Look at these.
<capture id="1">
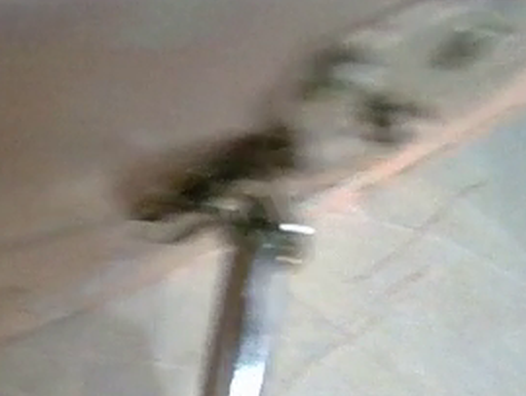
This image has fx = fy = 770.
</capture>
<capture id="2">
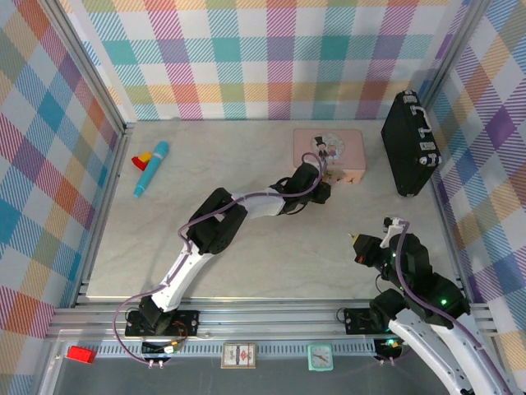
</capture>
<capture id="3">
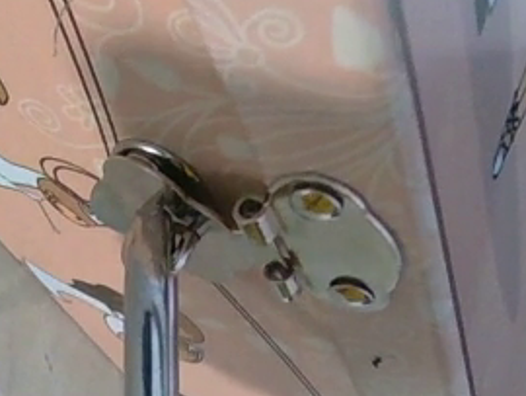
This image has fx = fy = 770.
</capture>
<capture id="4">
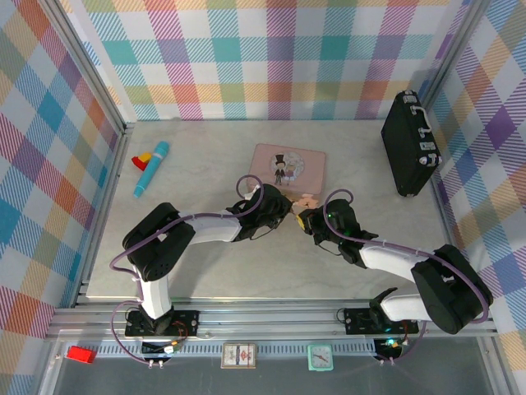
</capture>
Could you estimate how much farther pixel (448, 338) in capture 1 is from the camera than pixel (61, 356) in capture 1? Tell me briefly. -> by 2.1 inches
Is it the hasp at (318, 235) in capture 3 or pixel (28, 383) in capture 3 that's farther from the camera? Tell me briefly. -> It would be pixel (28, 383) in capture 3.
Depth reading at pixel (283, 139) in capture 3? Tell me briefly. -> The camera is 2.9 inches from pixel (283, 139) in capture 3.
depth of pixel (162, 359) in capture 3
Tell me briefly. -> Depth: 3.3 inches.
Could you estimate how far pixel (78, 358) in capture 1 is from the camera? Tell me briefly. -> 4.4 inches.
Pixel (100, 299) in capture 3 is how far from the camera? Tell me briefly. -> Roughly 5.5 inches.
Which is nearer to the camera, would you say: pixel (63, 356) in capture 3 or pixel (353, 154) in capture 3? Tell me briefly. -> Pixel (353, 154) in capture 3, I think.
